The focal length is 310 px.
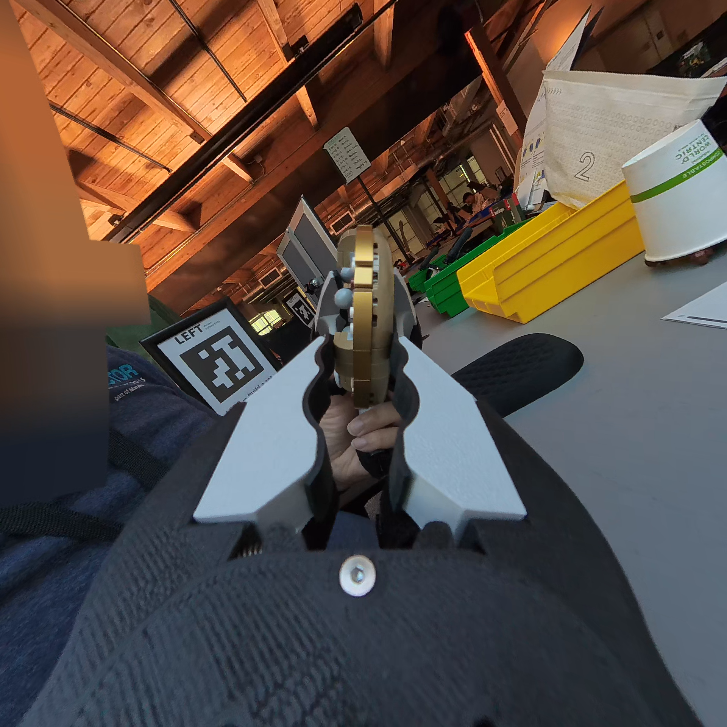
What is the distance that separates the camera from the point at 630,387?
24.1 cm

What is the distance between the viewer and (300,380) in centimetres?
10.3

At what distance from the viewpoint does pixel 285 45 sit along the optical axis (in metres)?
2.940

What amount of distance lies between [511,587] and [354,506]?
32.2cm

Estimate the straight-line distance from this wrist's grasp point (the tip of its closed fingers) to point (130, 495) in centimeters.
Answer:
17.1

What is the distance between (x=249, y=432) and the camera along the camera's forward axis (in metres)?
0.083

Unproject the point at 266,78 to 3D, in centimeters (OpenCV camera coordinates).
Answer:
(-112.1, -329.7, 353.4)

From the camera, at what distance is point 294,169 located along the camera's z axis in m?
4.728

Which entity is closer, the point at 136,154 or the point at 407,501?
the point at 407,501

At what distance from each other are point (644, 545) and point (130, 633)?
21.1 centimetres

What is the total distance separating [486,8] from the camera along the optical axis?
410.3cm

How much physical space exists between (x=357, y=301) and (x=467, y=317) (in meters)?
0.629

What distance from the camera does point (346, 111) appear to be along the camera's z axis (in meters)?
4.462

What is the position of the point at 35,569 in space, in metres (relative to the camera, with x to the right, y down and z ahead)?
(-0.142, 0.089, 0.132)

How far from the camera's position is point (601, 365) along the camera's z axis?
283 mm

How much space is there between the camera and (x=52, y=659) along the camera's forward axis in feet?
0.377

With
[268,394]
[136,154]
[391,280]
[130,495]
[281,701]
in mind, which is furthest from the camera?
[136,154]

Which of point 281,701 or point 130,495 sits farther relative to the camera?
point 130,495

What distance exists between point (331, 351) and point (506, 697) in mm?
108

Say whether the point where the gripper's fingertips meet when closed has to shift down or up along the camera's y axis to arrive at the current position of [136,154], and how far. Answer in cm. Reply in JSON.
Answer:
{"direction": "up", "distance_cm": 226.5}

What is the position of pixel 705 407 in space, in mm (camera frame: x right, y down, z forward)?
(215, 28, 192)

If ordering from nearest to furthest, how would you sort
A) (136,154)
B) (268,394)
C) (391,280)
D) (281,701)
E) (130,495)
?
1. (281,701)
2. (268,394)
3. (391,280)
4. (130,495)
5. (136,154)

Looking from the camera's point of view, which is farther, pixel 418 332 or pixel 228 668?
pixel 418 332

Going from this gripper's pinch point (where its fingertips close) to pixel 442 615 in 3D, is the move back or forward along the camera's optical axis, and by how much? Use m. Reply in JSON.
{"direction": "back", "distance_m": 0.107}

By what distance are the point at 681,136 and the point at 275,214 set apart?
5.434 metres

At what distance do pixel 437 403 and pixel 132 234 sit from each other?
190.72 inches

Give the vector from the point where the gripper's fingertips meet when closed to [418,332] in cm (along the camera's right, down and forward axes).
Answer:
(4.5, -1.1, 8.5)
